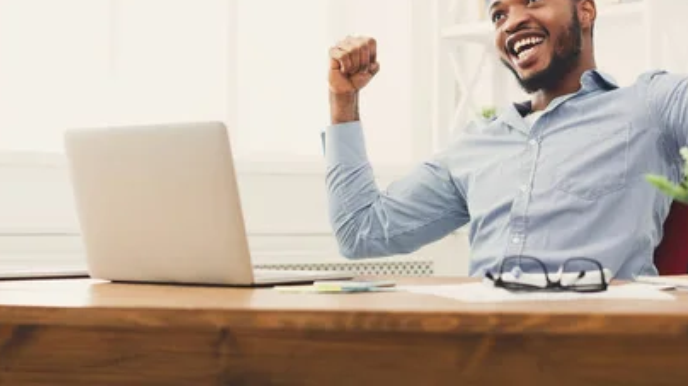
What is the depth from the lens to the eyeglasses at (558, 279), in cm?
277.0
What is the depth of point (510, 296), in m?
2.727
